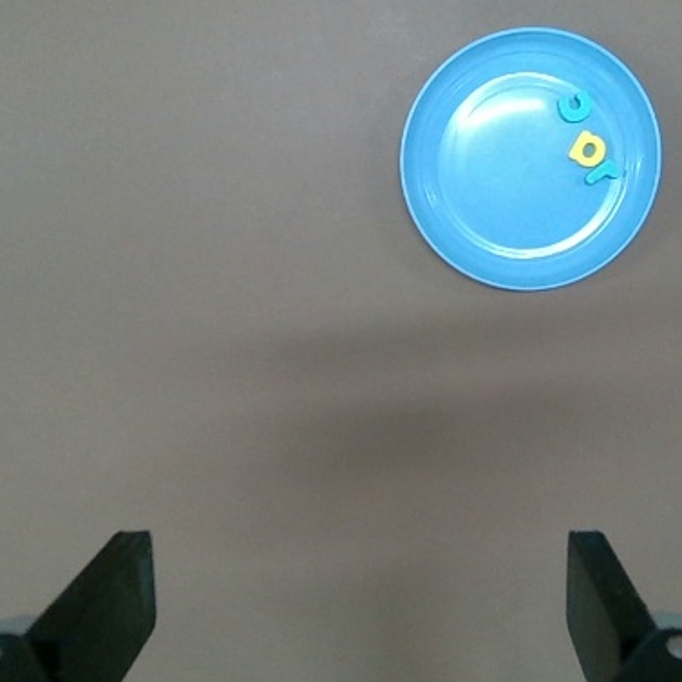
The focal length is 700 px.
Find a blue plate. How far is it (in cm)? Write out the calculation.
Location: (529, 205)
Edges: (472, 275), (589, 42)
Size in pixels = √((589 − 472)² + (275 − 42)²) = 261 px
True size ≈ 19.6 cm
Depth = focal length × true size ÷ size in pixels = 700 × 19.6 ÷ 261 = 52.6 cm
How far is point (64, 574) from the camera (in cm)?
62.5
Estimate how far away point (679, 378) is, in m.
0.58
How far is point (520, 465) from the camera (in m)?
0.59
